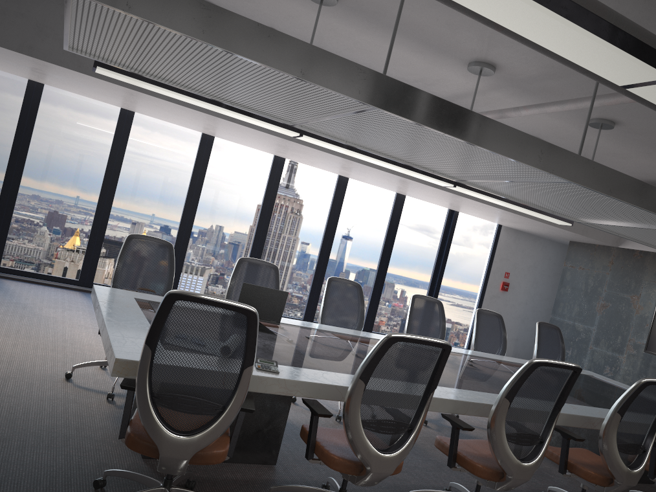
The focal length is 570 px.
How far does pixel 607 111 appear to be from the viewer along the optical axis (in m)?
5.53

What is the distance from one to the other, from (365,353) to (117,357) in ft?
6.91

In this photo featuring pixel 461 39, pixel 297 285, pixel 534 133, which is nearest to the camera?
pixel 461 39

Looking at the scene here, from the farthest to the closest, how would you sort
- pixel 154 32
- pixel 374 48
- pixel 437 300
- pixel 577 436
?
pixel 437 300
pixel 374 48
pixel 577 436
pixel 154 32

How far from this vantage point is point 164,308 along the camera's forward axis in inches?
92.8

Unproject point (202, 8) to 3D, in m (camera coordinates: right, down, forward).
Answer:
(-0.61, -1.16, 2.80)

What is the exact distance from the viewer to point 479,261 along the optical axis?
10729 millimetres

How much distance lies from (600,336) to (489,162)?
6.63m

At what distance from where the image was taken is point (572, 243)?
10358 millimetres

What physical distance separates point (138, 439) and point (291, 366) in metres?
0.98

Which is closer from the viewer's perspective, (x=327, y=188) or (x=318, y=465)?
(x=318, y=465)

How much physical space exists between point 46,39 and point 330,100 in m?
3.80

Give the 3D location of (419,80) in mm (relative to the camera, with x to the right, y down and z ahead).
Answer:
(961, -1735, 6018)

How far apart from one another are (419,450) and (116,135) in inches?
228

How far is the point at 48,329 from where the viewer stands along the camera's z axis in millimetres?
5578

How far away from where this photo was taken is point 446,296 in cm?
1050

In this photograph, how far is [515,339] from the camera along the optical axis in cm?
1130

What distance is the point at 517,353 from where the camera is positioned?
11.4 meters

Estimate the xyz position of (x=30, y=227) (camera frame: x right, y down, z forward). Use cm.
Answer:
(-393, -24, 757)

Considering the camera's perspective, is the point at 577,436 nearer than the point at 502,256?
Yes

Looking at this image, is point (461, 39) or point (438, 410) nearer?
point (438, 410)

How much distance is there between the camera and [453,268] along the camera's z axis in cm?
1049

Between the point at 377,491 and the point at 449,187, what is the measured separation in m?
4.02
